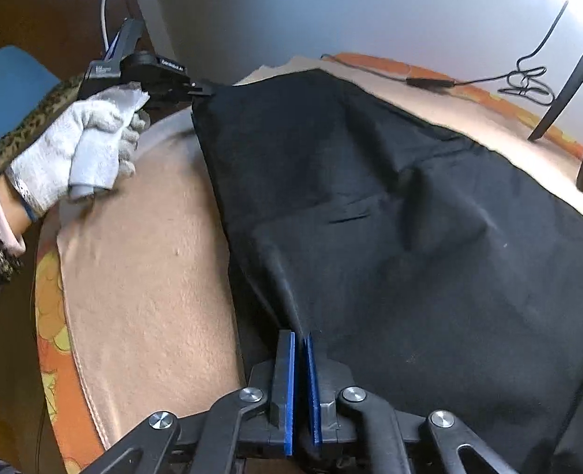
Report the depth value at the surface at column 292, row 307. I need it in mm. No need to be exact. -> ~140 mm.
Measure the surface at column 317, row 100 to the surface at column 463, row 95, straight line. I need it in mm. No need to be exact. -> ~206 mm.
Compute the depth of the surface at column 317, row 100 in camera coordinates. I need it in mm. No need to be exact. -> ~317 mm.
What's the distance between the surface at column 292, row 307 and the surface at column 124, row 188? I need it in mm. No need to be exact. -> ~229 mm.
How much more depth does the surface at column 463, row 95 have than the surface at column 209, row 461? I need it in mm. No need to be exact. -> ~265 mm.
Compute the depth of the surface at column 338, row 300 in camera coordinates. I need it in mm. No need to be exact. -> ~149 mm.
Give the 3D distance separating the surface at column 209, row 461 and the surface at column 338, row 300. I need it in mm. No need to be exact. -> ~111 mm.
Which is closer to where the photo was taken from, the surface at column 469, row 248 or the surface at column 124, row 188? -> The surface at column 469, row 248.
